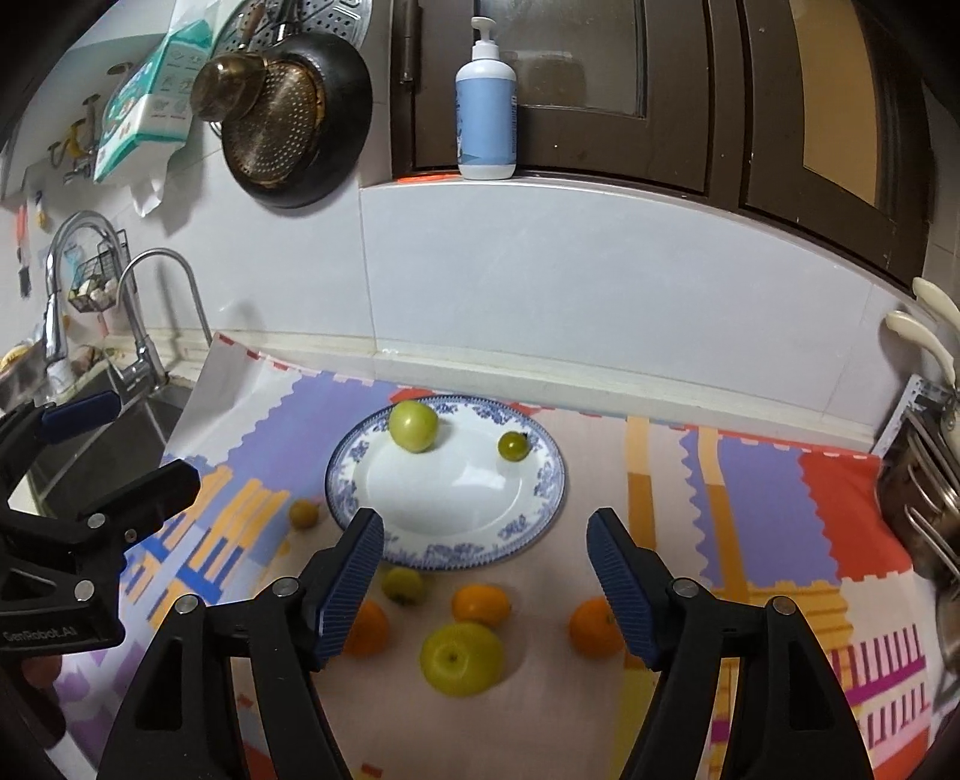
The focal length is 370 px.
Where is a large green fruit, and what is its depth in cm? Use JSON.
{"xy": [413, 426], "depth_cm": 33.9}
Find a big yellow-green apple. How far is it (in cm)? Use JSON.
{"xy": [462, 659], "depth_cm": 16.8}
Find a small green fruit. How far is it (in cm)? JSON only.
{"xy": [513, 446], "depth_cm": 34.5}
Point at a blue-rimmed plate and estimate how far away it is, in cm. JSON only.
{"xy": [540, 510], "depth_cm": 29.4}
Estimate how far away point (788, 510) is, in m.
0.28
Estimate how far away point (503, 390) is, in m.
0.42
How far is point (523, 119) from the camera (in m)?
0.31
